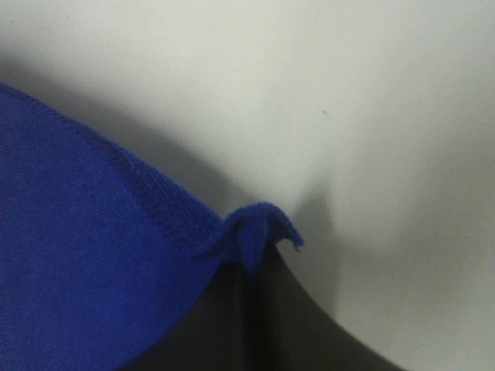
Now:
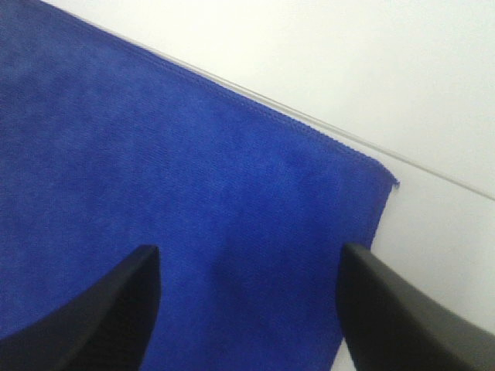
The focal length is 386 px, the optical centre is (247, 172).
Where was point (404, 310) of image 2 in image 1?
on the gripper
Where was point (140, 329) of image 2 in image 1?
on the gripper
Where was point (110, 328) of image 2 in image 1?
on the gripper
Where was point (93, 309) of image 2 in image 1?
on the gripper
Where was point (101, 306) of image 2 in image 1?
on the gripper
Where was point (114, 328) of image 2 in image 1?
on the gripper
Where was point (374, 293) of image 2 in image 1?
on the gripper
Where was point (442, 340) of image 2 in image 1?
on the gripper
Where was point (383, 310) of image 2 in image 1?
on the gripper
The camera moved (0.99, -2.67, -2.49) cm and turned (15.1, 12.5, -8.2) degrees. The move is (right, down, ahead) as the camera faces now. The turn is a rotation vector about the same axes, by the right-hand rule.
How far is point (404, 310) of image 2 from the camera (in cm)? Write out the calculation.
Match in image 1: it moves with the camera, so can't triangulate
Estimated depth ≈ 8.1 cm
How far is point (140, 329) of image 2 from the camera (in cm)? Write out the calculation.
Match in image 1: it moves with the camera, so can't triangulate
Estimated depth ≈ 10.1 cm
